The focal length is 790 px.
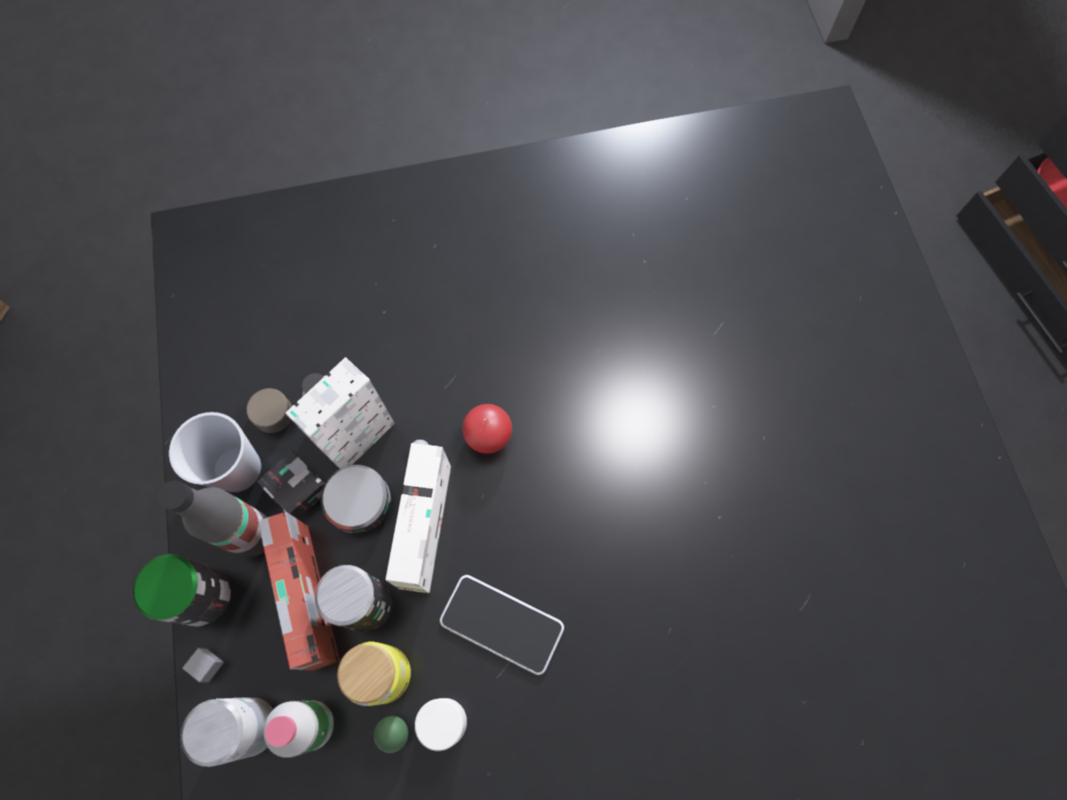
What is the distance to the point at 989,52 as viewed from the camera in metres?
2.11

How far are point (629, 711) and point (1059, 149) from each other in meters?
1.54

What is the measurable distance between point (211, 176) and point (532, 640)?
5.192ft

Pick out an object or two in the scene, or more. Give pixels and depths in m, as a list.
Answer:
- can (356, 499): 1.010 m
- cylinder (268, 410): 1.059 m

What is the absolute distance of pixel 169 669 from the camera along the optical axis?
1.61 m

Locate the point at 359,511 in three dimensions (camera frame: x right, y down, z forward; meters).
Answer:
(-0.221, 0.142, 1.005)

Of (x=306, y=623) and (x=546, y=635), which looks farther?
(x=546, y=635)

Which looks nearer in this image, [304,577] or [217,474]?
[304,577]

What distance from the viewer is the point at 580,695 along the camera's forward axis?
0.96 meters

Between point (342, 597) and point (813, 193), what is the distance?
34.91 inches

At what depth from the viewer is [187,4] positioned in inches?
86.96

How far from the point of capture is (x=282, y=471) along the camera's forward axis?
3.362 feet

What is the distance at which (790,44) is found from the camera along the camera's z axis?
2132 millimetres

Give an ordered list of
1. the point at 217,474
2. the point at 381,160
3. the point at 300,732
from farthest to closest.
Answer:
the point at 381,160
the point at 217,474
the point at 300,732

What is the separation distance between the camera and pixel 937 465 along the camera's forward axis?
1051 millimetres

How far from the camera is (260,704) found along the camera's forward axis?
93.2 cm

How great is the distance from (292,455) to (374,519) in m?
0.14

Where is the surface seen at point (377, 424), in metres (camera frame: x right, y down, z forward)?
(-0.204, 0.032, 1.035)
